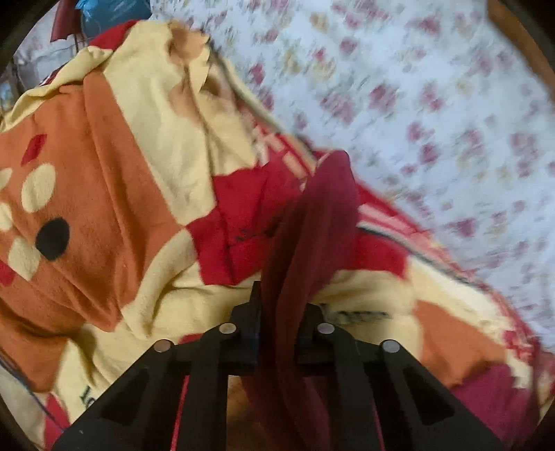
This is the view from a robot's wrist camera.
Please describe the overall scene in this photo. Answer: Two dark gripper fingers with rows of small bumps extend from the bottom of the view, with a folded piece of maroon fabric rising between them. Behind them lie crumpled patterned fabrics in cream, red and orange, some with spots. A pale fabric with a small reddish floral pattern fills the upper right.
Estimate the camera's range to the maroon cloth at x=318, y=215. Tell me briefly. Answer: Depth: 118 millimetres.
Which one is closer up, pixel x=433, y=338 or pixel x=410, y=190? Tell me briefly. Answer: Looks like pixel x=433, y=338.
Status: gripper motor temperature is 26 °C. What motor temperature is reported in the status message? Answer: 26 °C
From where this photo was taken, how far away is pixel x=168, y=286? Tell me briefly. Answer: Maybe 128 millimetres.
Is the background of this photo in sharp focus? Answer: No, the background is somewhat soft, particularly towards the right side.
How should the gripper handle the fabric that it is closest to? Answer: It should close gently on a fold and lift slowly so that the fabric does not snag or pull.
